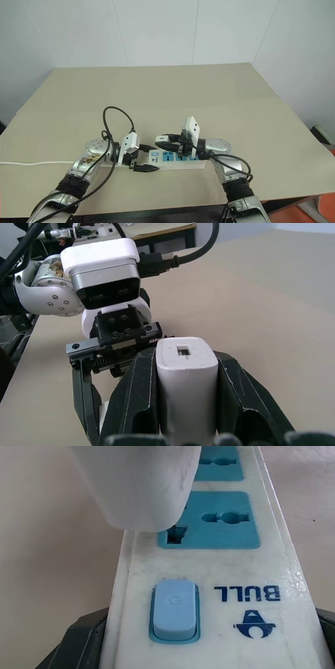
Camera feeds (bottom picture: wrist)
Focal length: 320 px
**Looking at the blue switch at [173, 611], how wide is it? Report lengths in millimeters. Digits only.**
13

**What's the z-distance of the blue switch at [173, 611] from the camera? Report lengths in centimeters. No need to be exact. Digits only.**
8

